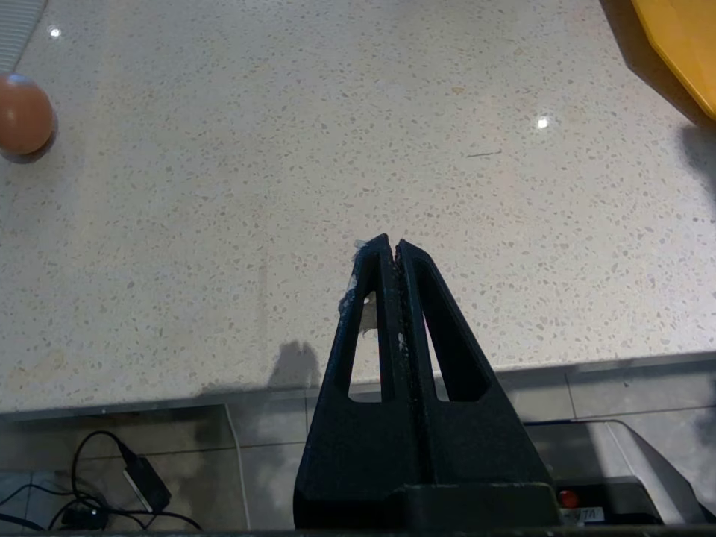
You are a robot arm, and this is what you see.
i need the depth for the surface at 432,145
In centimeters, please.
35.4 centimeters
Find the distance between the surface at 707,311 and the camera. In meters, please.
0.303 meters
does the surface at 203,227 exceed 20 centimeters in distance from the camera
Yes
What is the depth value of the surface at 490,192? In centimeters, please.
33.8 centimeters
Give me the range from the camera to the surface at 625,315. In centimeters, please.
30.3 centimeters
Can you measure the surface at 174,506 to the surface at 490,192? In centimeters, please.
103.7 centimeters
